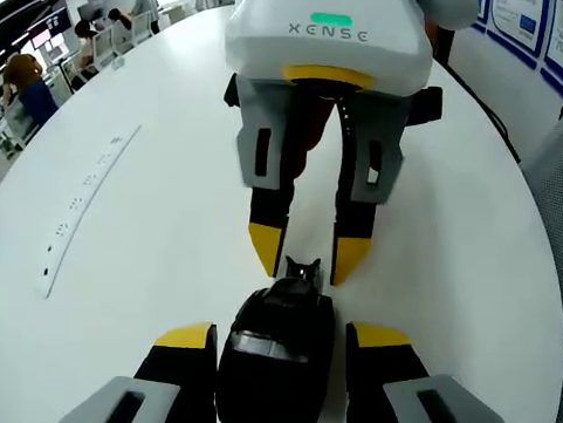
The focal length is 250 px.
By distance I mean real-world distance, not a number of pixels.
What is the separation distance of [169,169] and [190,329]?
21.7 centimetres

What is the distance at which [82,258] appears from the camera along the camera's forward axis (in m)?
0.209

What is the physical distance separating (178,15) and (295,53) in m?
5.866

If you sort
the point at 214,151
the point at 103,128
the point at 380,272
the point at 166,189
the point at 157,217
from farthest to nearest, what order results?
the point at 103,128, the point at 214,151, the point at 166,189, the point at 157,217, the point at 380,272

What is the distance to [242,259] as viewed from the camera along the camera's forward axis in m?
0.196

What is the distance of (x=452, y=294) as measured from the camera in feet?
0.510

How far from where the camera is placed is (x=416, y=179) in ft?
0.732

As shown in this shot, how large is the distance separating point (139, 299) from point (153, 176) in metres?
0.146

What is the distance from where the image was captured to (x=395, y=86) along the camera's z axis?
70 millimetres

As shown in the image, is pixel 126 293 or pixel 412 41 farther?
pixel 126 293

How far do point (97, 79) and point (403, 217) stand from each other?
1024 millimetres

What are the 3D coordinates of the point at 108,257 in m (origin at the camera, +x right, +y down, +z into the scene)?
(-0.177, 0.048, 0.208)

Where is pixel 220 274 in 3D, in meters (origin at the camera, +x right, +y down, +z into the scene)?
(-0.048, 0.050, 0.190)

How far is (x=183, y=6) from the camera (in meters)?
3.696

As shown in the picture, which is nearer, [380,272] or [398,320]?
[398,320]

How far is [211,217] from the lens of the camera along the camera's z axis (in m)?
0.223

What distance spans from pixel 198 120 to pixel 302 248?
24.2 centimetres

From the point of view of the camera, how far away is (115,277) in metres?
0.195

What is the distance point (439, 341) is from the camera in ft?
0.453

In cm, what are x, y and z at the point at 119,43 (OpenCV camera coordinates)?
(-218.1, -217.1, 222.7)

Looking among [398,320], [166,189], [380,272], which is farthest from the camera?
[166,189]

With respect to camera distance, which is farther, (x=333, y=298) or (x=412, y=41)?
(x=333, y=298)

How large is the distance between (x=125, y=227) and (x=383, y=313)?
0.252 m
